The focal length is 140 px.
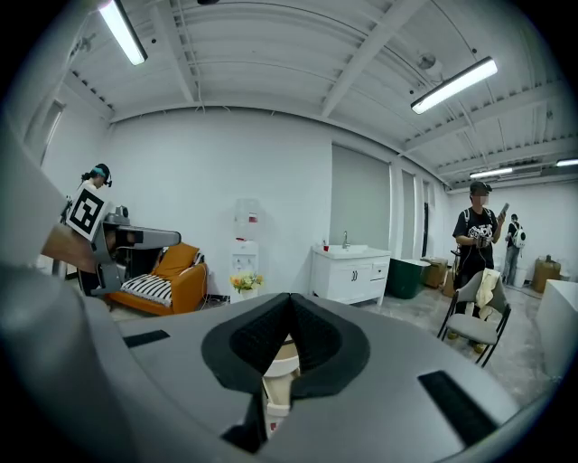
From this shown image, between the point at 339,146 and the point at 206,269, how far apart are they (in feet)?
8.943

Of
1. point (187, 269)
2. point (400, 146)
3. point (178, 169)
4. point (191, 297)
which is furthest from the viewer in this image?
point (400, 146)

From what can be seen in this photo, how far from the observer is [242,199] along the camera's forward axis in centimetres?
141.6

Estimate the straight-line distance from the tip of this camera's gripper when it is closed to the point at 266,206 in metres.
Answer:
1.646

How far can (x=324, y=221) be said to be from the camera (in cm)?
188.8

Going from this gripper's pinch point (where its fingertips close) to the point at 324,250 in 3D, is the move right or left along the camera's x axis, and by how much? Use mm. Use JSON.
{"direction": "right", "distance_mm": 396}

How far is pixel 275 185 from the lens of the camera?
5.645 ft

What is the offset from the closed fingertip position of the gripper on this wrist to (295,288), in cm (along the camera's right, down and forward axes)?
(5.0, 82.0, 167.3)

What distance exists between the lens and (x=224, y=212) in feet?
5.153

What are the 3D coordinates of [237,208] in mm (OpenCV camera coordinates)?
(-591, -177, 1407)

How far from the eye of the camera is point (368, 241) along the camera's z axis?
223.5 centimetres

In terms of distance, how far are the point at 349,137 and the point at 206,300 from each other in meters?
3.271

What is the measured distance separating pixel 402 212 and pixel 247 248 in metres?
2.924

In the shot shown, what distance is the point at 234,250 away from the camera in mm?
1307

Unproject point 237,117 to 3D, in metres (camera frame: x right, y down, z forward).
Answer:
(-0.803, -1.555, 1.588)

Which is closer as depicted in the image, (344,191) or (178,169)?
(178,169)

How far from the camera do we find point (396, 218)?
7.698 ft

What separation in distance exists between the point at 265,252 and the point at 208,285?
0.868 m

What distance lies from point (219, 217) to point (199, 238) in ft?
1.201

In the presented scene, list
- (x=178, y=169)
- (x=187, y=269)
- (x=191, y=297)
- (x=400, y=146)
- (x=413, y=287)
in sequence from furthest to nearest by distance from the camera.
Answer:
(x=400, y=146) > (x=413, y=287) > (x=178, y=169) > (x=187, y=269) > (x=191, y=297)

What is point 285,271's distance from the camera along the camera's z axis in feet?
5.738

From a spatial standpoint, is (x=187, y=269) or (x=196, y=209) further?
(x=196, y=209)

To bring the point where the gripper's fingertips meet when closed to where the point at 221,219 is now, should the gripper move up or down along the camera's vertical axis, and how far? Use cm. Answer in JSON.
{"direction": "up", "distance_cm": 12.1}

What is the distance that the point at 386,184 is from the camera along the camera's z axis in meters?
2.398

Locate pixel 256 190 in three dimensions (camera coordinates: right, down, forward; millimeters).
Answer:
(-452, -436, 1667)

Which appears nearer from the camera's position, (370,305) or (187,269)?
(187,269)

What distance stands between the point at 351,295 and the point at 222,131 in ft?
8.933
